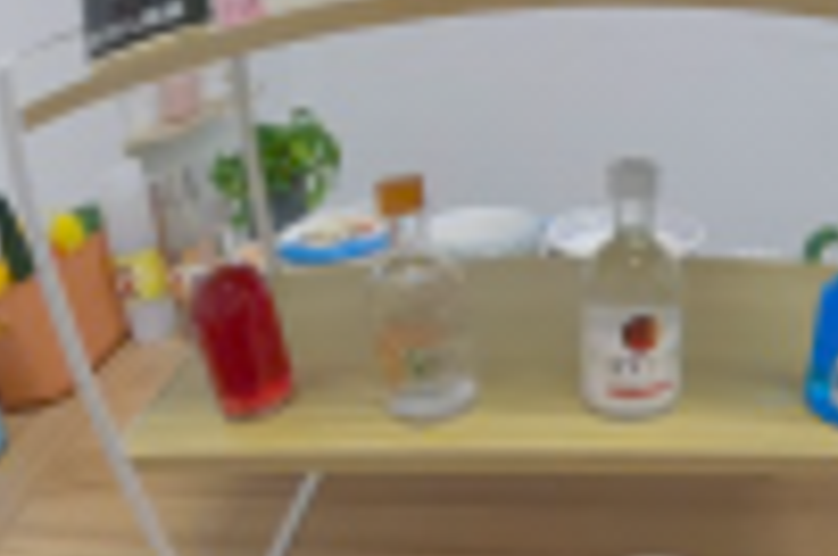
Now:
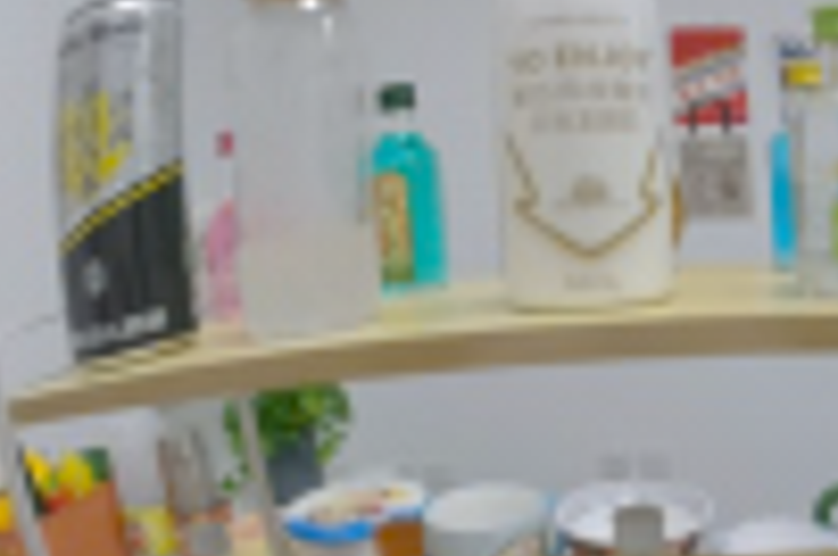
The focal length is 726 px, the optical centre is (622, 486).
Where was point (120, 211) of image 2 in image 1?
out of view
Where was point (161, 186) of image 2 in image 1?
out of view
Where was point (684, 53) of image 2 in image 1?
out of view
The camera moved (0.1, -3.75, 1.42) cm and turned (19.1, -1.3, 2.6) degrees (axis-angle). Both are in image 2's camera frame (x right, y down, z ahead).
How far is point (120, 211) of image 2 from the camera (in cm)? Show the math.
In image 1: out of view, so can't triangulate
Estimated depth ≈ 19.0 cm
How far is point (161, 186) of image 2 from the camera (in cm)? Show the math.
In image 1: out of view, so can't triangulate
Estimated depth ≈ 20.0 cm
